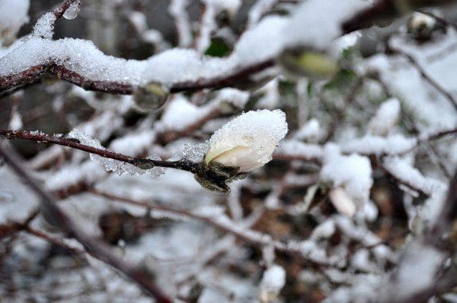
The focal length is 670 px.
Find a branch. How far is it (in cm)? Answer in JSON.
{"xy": [223, 227], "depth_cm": 44.8}
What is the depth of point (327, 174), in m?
0.392
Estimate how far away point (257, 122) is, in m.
0.272
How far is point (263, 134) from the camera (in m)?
0.270
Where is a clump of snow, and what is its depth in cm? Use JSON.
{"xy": [113, 162], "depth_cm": 28.8}
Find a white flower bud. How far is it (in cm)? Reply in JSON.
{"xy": [248, 140], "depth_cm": 27.1}
